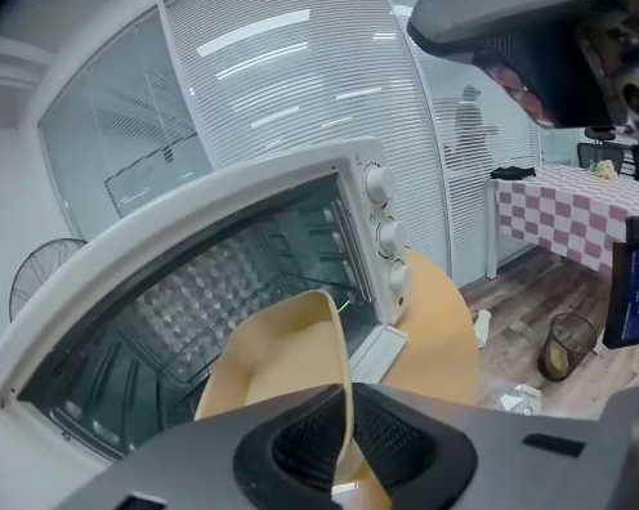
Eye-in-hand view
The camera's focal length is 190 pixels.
- What's the camera's distance to point (x=266, y=165), in cm? No need to be exact. Leave out the unit.
= 13
- What's the distance between point (x=266, y=165) and point (x=307, y=206), in cm? No need to be exact. Leave out the unit.
= 11
- Find the distance between point (x=523, y=274) and the camera. In cm, please. No need to be exact. Leave out the unit.
= 99
- Of point (x=339, y=130) and point (x=175, y=362), which one is farther from the camera?
= point (x=339, y=130)
